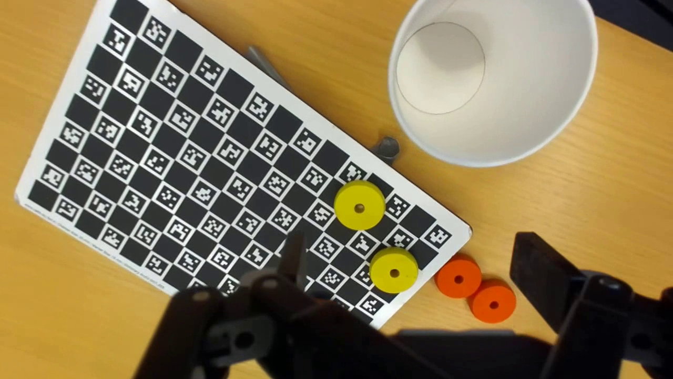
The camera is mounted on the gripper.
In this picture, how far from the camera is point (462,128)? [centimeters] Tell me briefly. It's 24.0 cm away.
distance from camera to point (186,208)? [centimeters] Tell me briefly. Roughly 29.6 cm.
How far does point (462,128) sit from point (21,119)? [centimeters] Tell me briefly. About 32.3 cm, straight-line.
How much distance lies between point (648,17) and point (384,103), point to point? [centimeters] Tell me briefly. 23.7 cm or so.
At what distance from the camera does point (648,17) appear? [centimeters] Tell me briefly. 31.6 cm or so.
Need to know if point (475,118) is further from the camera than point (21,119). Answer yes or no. No.
